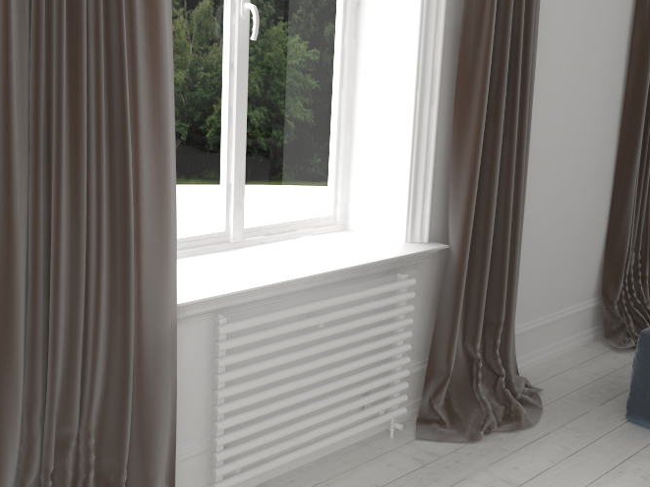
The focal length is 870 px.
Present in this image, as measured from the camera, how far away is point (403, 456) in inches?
119

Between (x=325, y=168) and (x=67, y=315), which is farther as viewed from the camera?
(x=325, y=168)

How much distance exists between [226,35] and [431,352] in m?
1.36

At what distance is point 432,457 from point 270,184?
110 centimetres

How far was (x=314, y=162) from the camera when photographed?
127 inches

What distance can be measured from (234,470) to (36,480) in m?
0.64

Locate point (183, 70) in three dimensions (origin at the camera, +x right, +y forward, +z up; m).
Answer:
(-0.44, 2.72, 0.54)

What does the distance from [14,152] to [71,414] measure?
0.65m

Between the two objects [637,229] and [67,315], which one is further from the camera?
[637,229]

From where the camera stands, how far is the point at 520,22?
123 inches

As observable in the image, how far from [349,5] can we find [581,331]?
206 centimetres

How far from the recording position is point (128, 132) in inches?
78.9

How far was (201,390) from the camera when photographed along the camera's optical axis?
8.30 ft

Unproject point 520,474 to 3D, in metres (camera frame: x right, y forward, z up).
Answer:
(0.65, 2.93, -0.77)

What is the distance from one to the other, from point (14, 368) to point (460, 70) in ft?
6.05

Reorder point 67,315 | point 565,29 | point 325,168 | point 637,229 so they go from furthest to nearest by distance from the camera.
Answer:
point 637,229
point 565,29
point 325,168
point 67,315

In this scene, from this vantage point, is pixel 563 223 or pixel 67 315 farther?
pixel 563 223

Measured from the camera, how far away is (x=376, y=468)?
2907 mm

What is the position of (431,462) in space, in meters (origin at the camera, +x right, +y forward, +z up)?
(0.36, 2.97, -0.74)

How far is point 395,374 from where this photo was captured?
10.0ft

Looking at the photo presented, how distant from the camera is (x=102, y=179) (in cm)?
198

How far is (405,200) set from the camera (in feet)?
10.4

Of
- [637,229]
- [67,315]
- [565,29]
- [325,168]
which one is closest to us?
[67,315]
